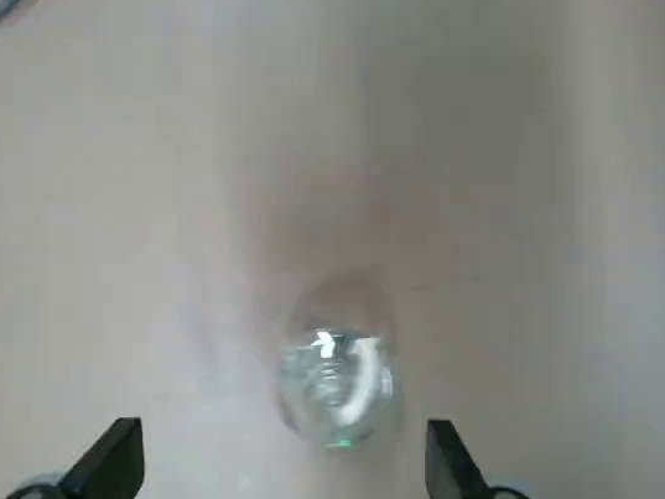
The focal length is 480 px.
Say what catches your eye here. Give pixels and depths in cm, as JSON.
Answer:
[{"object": "lamp", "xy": [337, 383], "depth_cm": 34.1}]

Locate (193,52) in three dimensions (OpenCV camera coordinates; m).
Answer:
(-0.095, -0.134, 0.328)

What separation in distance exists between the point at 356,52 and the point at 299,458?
29.3cm

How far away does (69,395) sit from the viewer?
1.111 ft

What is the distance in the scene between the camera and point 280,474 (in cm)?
34.9

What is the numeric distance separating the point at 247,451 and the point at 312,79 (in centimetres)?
27.1

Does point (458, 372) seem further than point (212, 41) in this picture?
Yes

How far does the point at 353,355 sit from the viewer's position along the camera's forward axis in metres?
0.339

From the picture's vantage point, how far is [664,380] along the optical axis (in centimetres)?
35.7

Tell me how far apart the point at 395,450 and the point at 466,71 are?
27.5cm

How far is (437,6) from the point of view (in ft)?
1.096

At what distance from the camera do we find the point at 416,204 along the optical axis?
0.342 metres

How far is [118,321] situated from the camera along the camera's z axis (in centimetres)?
33.7

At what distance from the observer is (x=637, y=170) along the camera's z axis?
34.7 centimetres

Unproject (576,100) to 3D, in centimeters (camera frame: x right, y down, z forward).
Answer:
(16.8, -10.3, 34.2)

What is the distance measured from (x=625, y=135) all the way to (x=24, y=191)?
0.423m
